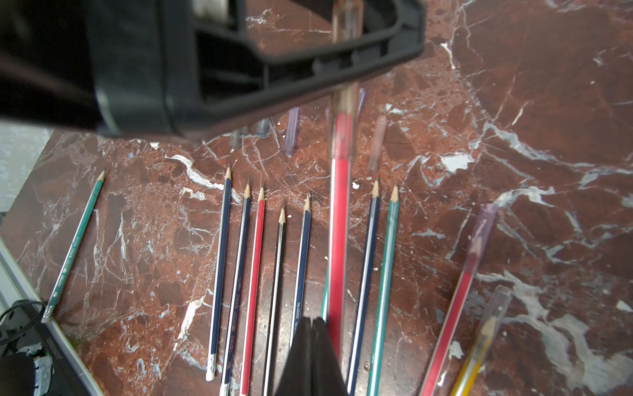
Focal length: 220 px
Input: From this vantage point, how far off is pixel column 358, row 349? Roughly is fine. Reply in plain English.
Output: From the look of it, pixel column 358, row 349 is 6 inches from the camera.
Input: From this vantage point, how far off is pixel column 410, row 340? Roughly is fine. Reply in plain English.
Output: From the look of it, pixel column 410, row 340 is 6 inches from the camera.
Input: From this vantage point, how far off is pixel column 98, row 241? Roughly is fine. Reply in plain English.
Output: From the look of it, pixel column 98, row 241 is 11 inches from the camera.
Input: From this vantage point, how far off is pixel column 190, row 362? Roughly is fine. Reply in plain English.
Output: From the look of it, pixel column 190, row 362 is 8 inches from the camera.
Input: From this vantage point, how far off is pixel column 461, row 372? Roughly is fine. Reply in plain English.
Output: From the look of it, pixel column 461, row 372 is 6 inches from the camera.
